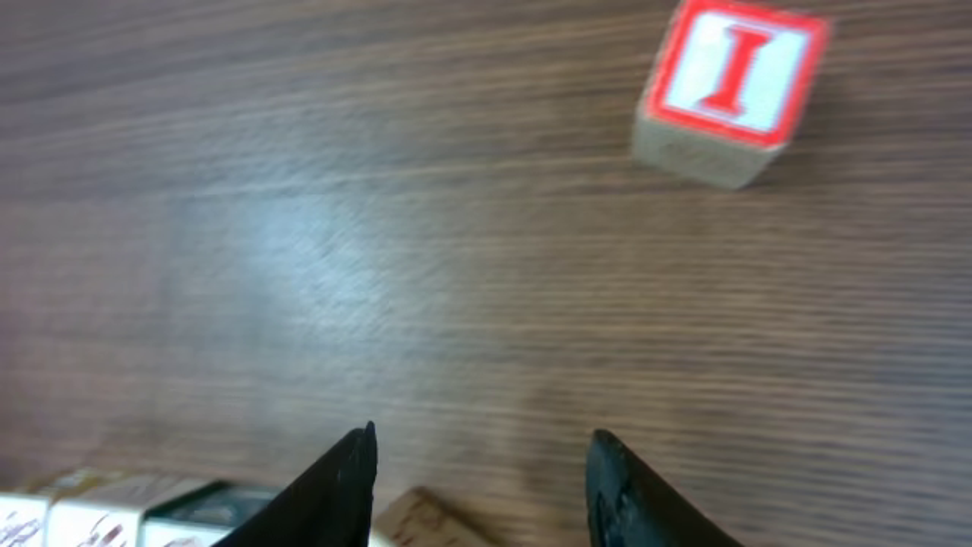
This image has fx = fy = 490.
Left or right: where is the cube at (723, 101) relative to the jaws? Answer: Right, I think.
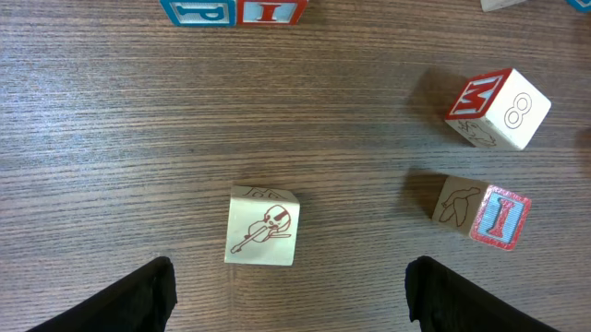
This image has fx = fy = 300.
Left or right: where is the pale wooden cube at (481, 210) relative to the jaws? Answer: Right, I think.
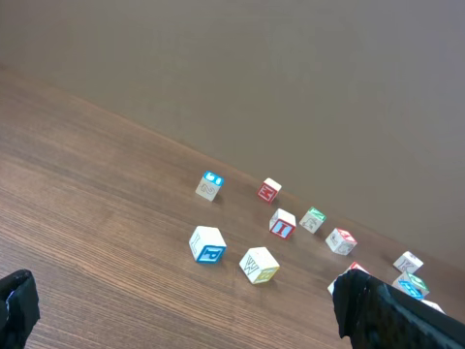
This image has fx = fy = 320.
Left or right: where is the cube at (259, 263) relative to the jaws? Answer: Right, I think.
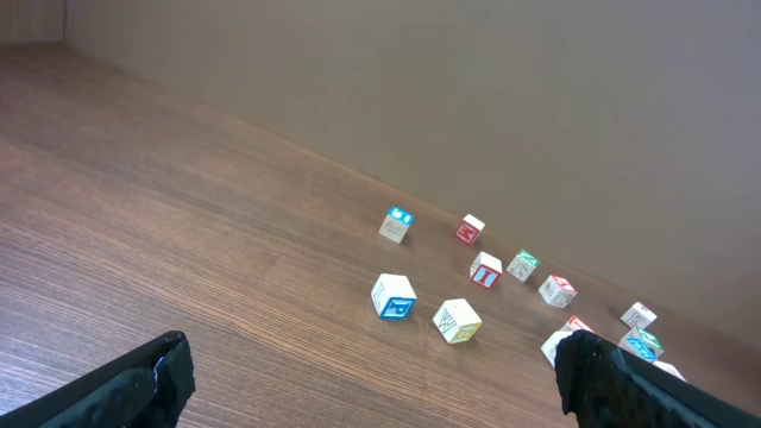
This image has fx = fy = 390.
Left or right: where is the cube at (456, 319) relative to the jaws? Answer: Right, I think.
